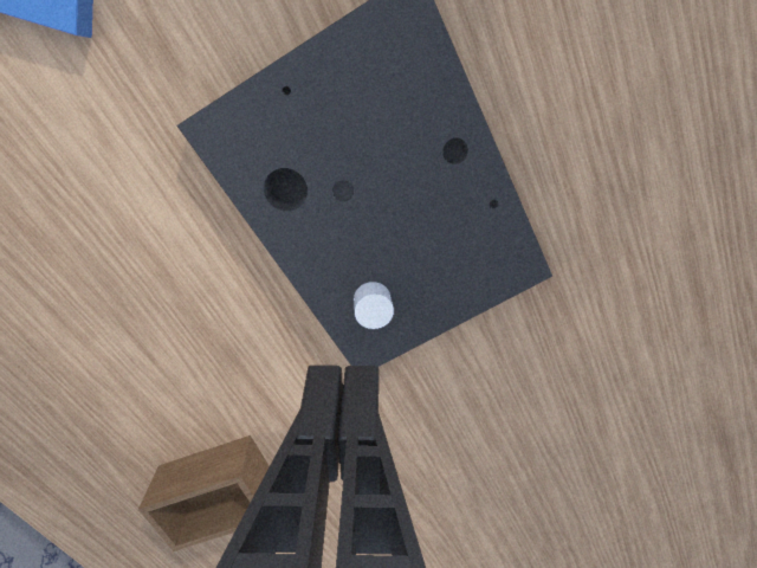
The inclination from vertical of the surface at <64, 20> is 90°.
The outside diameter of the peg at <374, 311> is 1 inch.
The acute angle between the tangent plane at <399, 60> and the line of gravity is 90°.
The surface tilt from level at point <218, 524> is 90°.
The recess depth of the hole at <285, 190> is 1 inch.
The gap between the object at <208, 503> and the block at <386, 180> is 5 inches.
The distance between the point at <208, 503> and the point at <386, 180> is 13 inches.
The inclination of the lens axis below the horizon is 65°.
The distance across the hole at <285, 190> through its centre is 1 inch.
